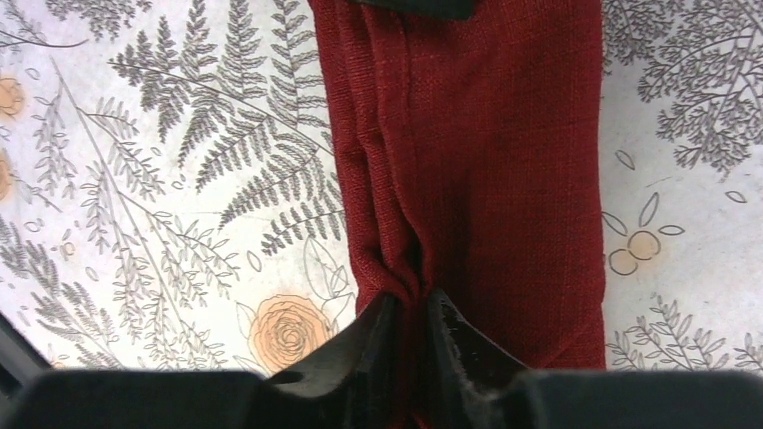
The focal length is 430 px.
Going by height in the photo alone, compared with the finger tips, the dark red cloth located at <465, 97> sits higher.
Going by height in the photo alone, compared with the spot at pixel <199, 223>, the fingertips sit lower.
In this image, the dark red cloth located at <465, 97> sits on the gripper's right.
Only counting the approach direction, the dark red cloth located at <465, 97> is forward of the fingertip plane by 4 centimeters.
